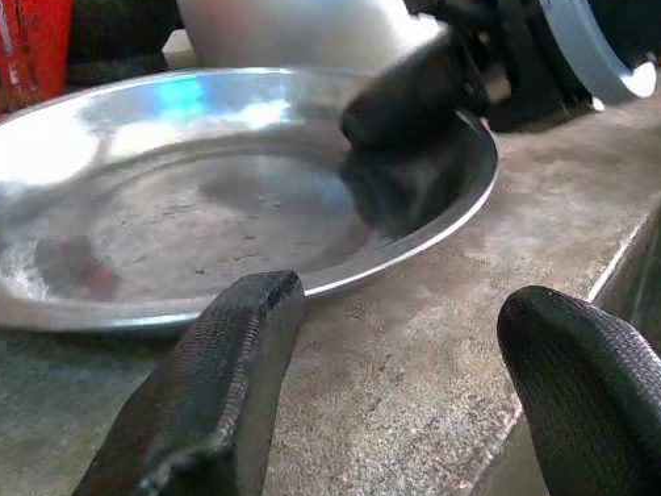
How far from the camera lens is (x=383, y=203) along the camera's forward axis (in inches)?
8.11

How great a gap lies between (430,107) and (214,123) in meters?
0.11

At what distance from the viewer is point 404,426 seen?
0.11m

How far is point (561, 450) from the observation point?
7.8 cm

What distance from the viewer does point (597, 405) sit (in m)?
0.07

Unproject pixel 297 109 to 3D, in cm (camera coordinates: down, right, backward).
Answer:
(-6.7, -1.6, -26.1)

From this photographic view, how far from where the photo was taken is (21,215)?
0.19 metres

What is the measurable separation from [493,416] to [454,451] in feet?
0.05

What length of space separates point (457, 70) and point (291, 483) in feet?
0.47

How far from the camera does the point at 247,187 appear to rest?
0.23 meters

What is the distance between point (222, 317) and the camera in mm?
80

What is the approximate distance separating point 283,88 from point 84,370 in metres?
0.17

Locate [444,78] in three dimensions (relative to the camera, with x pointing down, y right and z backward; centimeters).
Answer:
(-6.0, 4.1, -18.7)

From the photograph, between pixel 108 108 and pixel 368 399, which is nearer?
pixel 368 399

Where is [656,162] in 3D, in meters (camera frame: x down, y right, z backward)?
(-0.041, 0.158, -0.247)

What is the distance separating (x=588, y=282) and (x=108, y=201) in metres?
0.18

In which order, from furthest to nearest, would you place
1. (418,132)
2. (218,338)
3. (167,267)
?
(418,132), (167,267), (218,338)

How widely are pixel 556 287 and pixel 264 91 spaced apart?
17.0 cm

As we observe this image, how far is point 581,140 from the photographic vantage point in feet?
0.92

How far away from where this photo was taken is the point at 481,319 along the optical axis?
145mm

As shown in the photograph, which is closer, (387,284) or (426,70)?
(387,284)

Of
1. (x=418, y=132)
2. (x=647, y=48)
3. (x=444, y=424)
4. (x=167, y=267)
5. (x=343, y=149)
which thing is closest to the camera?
(x=444, y=424)

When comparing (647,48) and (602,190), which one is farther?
(602,190)
